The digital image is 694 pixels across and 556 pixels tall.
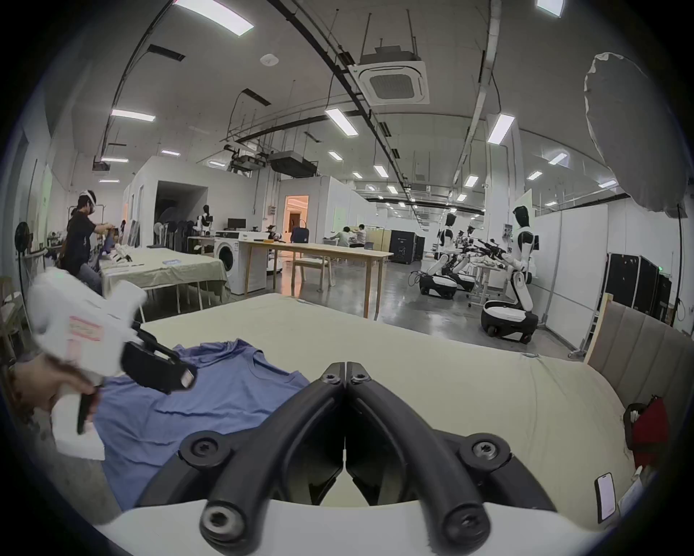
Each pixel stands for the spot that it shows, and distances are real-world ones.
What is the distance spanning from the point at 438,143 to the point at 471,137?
87.55 inches

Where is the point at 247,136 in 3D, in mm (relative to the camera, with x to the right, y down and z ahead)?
(-2856, -4040, 4498)

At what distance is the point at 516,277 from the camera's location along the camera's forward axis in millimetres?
1824

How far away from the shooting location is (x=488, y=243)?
183.8 cm

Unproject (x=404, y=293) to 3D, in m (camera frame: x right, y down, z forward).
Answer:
(1.055, 0.283, 3.685)

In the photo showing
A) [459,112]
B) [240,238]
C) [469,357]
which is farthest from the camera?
[459,112]

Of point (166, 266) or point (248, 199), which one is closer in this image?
point (166, 266)

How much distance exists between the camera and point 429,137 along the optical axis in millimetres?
5739

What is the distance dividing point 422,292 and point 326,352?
322.8cm

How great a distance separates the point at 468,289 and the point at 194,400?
16.172ft

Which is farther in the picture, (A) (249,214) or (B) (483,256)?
(A) (249,214)

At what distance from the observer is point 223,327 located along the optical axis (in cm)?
75.5

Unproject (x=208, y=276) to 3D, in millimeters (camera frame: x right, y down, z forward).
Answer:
(-1278, -18, 1621)

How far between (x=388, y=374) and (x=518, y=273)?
2220 millimetres

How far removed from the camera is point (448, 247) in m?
3.303

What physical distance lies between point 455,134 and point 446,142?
1.690ft

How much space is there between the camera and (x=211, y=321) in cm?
78.7

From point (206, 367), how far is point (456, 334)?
7.441 feet

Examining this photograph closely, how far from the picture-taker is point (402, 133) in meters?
6.107

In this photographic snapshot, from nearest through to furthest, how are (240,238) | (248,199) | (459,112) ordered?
(240,238), (459,112), (248,199)

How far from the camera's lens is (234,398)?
1.315 ft

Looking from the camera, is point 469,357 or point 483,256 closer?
point 469,357

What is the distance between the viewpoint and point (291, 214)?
772.3 centimetres
